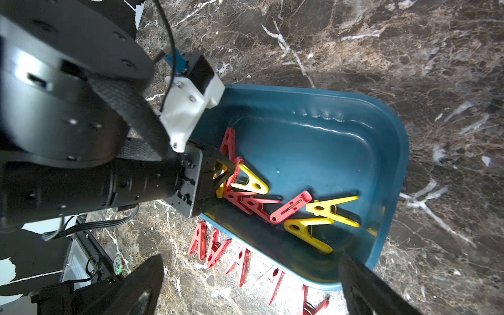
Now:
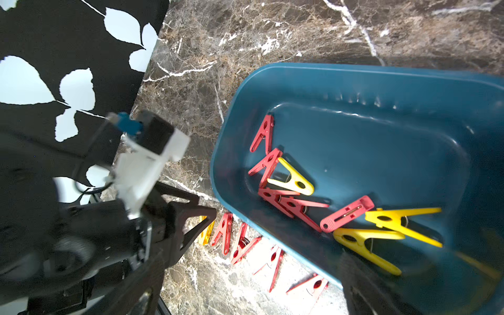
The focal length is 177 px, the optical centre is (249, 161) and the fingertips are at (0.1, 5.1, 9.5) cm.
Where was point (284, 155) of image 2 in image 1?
[244, 161]
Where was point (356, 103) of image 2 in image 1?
[294, 114]
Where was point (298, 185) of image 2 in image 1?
[255, 186]
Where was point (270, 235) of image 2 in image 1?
[236, 236]
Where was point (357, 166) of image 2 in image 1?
[299, 165]
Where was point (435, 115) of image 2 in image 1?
[348, 122]
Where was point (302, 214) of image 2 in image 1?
[259, 211]
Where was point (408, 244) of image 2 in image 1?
[336, 226]
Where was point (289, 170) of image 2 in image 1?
[248, 175]
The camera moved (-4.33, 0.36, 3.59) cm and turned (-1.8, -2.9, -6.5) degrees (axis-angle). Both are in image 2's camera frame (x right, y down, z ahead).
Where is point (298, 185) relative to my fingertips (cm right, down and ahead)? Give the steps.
In image 1: (255, 186)
Lens distortion: small
Without the rotation = (255, 186) rotated by (1.8, 2.9, 6.5) degrees = (261, 181)
Parallax in x = 261 - 298 = -37 px
Pixels from centre = 261 - 249 = 12 px
Depth = (focal length * move right - pixels from centre * move ahead) / parallax = (177 * (-4.33) - 12 * 3.59) / (-37) = (-766.41 - 43.08) / (-37) = -809.49 / (-37) = 21.9 cm
Right of the camera: about 6.0 cm
Down from the camera: about 2.7 cm
From the fingertips = (right, down, depth) - fingertips = (6.0, 2.7, 21.9) - (0.1, 5.1, 9.5) = (5.9, -2.4, 12.4) cm
Would the fingertips close on that exact spot? no
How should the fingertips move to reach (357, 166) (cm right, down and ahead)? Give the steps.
In image 1: (299, 165)
Lens distortion: small
Without the rotation = (299, 165) rotated by (1.8, 2.9, 6.5) degrees = (308, 166)
Parallax in x = 308 - 357 = -49 px
Pixels from centre = 308 - 249 = 59 px
Depth = (focal length * move right - pixels from centre * move ahead) / parallax = (177 * (-4.33) - 59 * 3.59) / (-49) = (-766.41 - 211.81) / (-49) = -978.22 / (-49) = 20.0 cm
Right of the camera: about 12.2 cm
Down from the camera: about 0.4 cm
From the fingertips = (right, down, depth) - fingertips = (12.2, 0.4, 20.0) - (0.1, 5.1, 9.5) = (12.1, -4.7, 10.5) cm
Would the fingertips close on that exact spot? no
